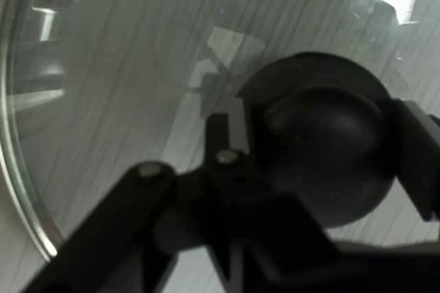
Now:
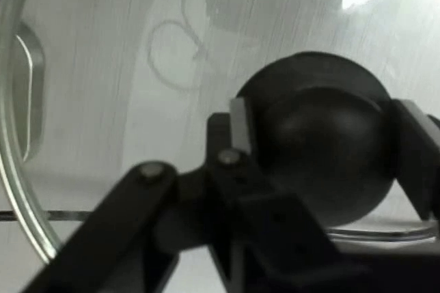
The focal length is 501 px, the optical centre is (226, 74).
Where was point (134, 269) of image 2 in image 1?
on the gripper
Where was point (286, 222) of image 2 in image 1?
on the gripper
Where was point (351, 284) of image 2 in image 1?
on the gripper
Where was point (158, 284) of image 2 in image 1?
on the gripper
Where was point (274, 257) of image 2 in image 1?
on the gripper
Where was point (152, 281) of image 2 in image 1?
on the gripper
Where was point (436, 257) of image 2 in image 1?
on the gripper
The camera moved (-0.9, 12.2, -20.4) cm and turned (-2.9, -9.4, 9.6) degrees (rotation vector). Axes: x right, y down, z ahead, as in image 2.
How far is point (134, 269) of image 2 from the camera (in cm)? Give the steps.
Same point in image 1: it moves with the camera, so can't triangulate
Depth ≈ 9.8 cm
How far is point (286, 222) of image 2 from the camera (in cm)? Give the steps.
Same point in image 1: it moves with the camera, so can't triangulate
Depth ≈ 9.6 cm
